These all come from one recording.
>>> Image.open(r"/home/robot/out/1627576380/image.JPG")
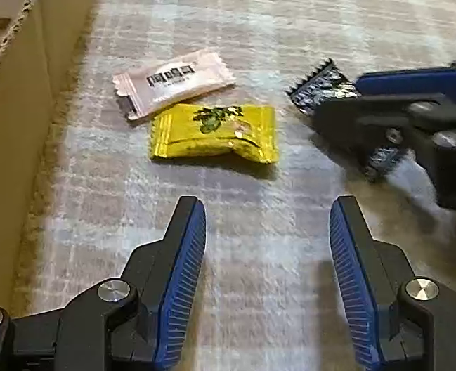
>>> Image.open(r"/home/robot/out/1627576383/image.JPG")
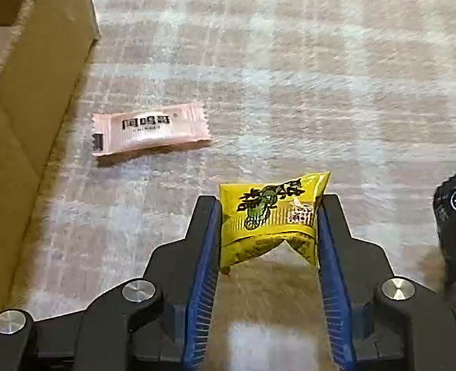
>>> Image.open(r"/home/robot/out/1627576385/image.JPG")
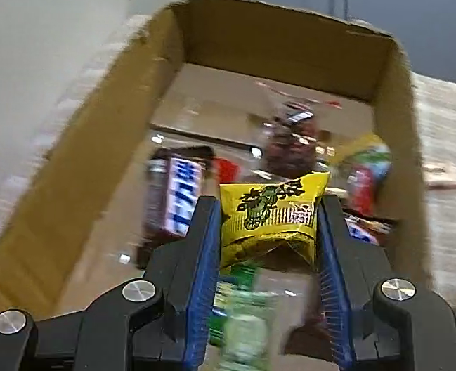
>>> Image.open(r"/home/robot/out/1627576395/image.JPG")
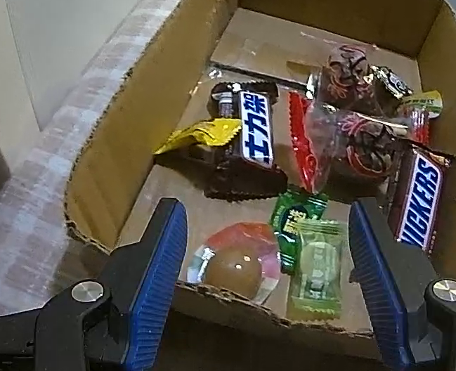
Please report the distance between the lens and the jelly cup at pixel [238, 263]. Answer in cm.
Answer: ~19.1 cm
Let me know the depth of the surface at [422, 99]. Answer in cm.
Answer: ~25.7 cm
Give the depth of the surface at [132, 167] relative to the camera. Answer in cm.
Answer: ~20.8 cm
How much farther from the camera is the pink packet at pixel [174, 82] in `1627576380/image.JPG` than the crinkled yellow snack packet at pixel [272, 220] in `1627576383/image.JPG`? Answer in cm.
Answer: 5.9 cm
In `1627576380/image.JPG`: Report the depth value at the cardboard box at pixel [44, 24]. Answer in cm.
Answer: ~12.3 cm
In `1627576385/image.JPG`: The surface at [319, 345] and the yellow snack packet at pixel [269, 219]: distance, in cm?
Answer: ~11.6 cm
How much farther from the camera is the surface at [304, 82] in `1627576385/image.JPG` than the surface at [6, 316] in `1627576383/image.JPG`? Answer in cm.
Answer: 24.8 cm
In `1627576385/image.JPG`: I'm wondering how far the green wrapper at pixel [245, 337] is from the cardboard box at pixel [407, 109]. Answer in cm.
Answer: ~15.7 cm
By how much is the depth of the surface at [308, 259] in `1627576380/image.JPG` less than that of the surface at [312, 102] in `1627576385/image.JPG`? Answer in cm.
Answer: 16.9 cm
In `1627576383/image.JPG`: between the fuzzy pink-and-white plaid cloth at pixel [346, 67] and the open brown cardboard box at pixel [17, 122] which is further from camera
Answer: The fuzzy pink-and-white plaid cloth
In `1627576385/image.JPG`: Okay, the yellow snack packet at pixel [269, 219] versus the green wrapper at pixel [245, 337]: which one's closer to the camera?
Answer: The yellow snack packet
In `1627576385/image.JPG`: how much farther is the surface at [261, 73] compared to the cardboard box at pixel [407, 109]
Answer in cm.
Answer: ~9.1 cm
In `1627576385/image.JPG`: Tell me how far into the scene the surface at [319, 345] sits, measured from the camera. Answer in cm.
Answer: ~20.0 cm
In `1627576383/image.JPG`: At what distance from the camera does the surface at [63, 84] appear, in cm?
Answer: ~17.5 cm
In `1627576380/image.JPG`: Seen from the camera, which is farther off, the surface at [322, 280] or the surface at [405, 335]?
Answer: The surface at [322, 280]
